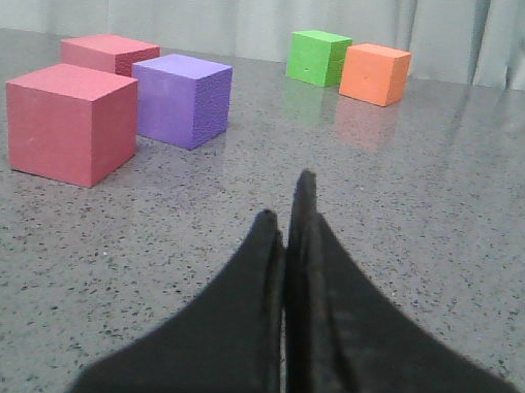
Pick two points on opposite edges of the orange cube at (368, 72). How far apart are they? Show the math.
Real span ≈ 8.0 cm
Edge pixels: (343, 67), (406, 81)
Apparent span = √((406 - 343)² + (81 - 67)²) = 65 px
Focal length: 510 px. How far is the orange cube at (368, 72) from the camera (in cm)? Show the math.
Depth = focal length × real span / apparent span = 510 × 8.0 / 65 = 62.8 cm
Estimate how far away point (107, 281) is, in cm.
25.2
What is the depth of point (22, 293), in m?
0.24
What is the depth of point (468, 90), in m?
0.75
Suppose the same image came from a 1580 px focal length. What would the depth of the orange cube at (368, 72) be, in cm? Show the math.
Depth = focal length × real span / apparent span = 1580 × 8.0 / 65 = 194.5 cm
